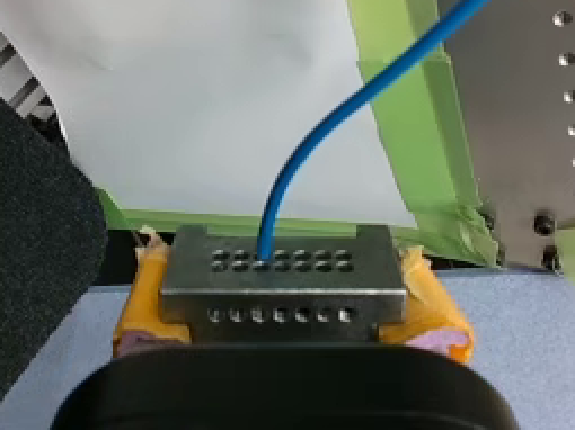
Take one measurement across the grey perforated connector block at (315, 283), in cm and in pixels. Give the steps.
True size ≈ 4.3 cm
Edge pixels: (165, 283), (402, 283)
Size in pixels = 402 - 165 = 237 px
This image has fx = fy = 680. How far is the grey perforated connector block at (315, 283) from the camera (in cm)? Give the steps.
Depth = focal length · true size / size in pixels = 680 · 4.3 / 237 = 12.3 cm
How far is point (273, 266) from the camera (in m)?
0.13
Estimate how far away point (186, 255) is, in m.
0.13
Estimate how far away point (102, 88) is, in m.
0.44
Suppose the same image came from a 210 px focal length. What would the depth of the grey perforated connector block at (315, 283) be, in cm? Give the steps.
Depth = focal length · true size / size in pixels = 210 · 4.3 / 237 = 3.8 cm
